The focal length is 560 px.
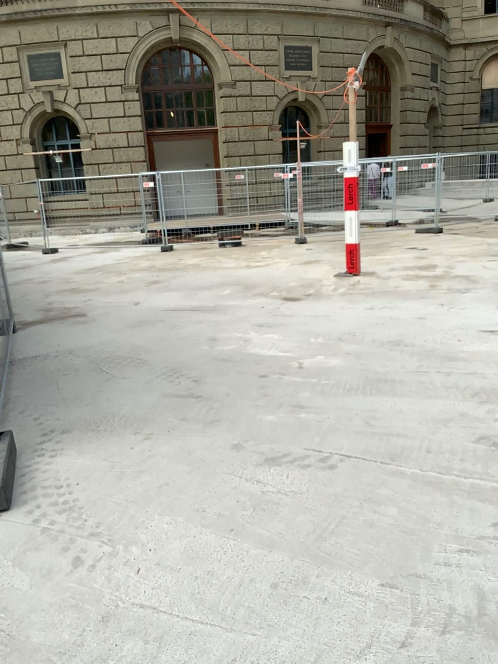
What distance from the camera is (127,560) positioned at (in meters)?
2.24

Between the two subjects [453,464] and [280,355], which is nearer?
[453,464]

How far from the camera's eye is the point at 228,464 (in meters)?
2.96

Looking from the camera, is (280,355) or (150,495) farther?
(280,355)

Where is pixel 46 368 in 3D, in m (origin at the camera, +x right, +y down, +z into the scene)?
(-1.74, 0.33, 4.74)

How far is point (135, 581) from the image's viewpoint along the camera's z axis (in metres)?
2.12

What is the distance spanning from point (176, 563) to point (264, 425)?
4.35 ft

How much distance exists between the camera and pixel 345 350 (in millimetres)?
4902

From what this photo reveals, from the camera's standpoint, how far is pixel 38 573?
2.19m

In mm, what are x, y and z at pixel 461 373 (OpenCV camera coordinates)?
(1585, 326, 4156)

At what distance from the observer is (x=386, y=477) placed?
2752mm

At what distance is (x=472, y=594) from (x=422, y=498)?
61cm

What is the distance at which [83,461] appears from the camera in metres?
3.06

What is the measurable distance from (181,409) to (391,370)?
1.68 metres

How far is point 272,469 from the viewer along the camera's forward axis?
9.48 ft

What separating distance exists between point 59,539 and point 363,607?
4.26 feet

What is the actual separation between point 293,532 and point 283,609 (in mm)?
445

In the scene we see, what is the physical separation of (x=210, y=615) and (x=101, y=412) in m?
2.06

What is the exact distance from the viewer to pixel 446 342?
4965mm

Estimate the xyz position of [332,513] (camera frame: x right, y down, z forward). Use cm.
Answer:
(37, 82, 247)
